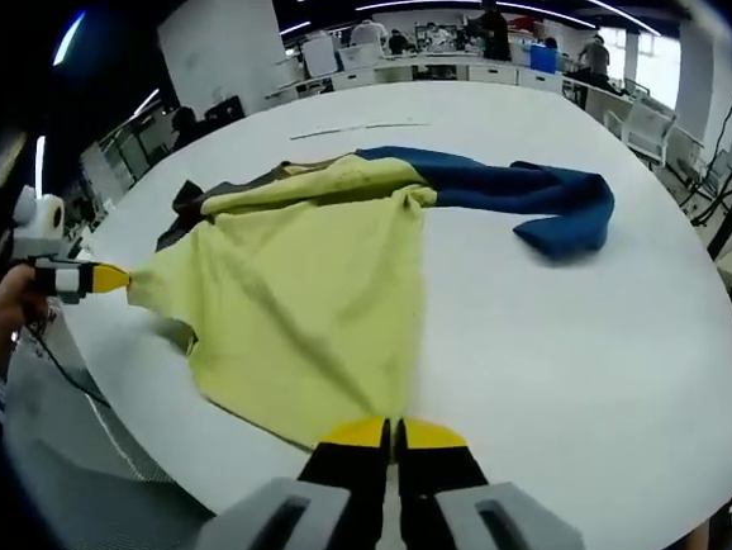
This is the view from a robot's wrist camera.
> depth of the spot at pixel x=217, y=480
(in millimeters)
around 116 millimeters
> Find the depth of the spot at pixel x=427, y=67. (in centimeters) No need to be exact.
around 362 centimeters
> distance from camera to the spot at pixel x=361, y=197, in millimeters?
around 278 millimeters
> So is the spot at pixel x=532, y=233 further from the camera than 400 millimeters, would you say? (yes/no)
no
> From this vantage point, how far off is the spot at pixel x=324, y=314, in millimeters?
around 162 millimeters
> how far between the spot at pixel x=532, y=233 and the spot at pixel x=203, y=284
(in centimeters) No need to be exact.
around 29 centimeters
